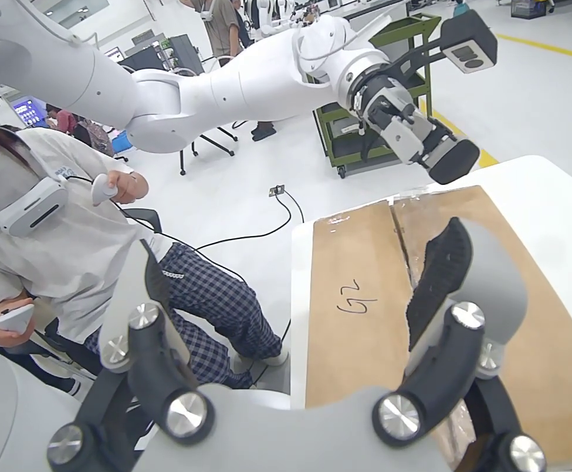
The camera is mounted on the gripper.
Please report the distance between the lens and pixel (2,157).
~62 centimeters.

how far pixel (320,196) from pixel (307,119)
~137 centimeters.

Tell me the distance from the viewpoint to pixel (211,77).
~42 centimeters.

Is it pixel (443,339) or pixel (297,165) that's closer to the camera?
Pixel (443,339).

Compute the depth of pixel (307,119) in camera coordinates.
~280 centimeters.

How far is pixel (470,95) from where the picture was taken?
~200 centimeters.

